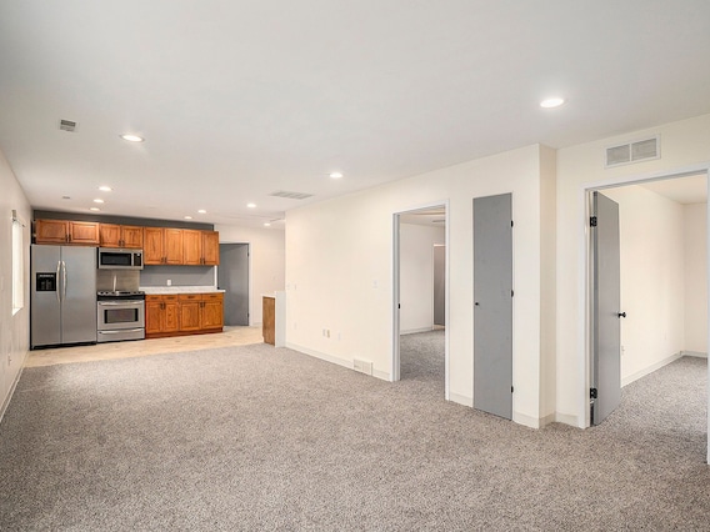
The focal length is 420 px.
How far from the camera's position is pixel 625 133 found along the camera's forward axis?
3.33 metres

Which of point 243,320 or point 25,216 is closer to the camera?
point 25,216

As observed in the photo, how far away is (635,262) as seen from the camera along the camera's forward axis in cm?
521

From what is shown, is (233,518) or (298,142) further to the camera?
(298,142)

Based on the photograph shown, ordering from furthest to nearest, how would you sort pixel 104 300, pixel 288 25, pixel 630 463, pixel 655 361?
pixel 104 300, pixel 655 361, pixel 630 463, pixel 288 25

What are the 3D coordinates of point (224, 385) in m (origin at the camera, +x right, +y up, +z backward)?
(-1.54, -1.41, -4.98)

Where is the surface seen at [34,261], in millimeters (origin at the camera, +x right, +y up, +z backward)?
(-5445, 75, -7223)

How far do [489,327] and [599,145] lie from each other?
1860 mm

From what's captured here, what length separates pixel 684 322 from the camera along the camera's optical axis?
650cm

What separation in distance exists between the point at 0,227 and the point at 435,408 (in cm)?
447

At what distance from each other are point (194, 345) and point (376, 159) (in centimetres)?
530

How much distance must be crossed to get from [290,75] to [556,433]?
3407mm

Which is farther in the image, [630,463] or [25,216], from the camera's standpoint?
[25,216]

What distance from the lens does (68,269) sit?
752cm

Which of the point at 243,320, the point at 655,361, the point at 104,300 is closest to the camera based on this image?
the point at 655,361

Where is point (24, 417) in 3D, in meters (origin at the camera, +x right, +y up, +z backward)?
(-3.03, -1.39, -3.90)

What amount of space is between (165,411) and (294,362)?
2.37 meters

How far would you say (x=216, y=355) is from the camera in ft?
22.1

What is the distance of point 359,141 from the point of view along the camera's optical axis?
370 centimetres

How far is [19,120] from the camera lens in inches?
126

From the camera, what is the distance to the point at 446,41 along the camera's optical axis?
2.08m

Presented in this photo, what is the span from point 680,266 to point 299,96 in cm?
665

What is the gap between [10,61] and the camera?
91.3 inches
